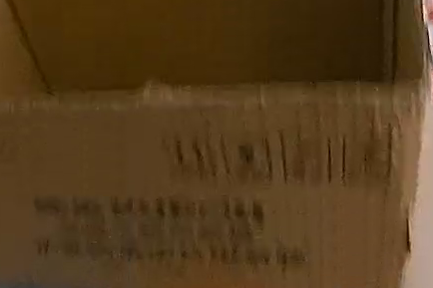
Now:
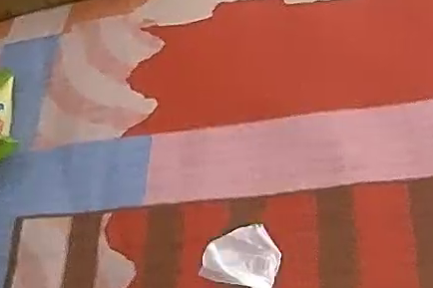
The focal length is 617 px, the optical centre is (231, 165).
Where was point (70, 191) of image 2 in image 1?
out of view
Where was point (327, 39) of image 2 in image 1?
out of view
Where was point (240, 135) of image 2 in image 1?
out of view
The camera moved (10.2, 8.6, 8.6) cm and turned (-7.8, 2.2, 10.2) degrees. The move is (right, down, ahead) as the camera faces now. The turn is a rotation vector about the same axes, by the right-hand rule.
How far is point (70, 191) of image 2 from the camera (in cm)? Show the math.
Same point in image 1: out of view, so can't triangulate
Estimated depth ≈ 17.6 cm
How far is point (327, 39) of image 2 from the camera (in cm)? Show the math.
Same point in image 1: out of view, so can't triangulate
Estimated depth ≈ 18.7 cm
